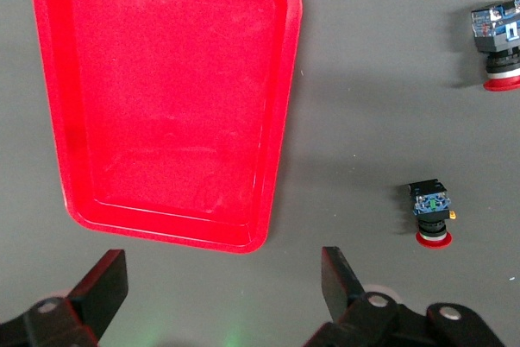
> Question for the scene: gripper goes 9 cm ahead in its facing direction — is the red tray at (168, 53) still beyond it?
yes
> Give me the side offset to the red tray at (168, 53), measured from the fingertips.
left 7.5 cm
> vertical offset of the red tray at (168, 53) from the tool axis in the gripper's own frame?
up 14.3 cm
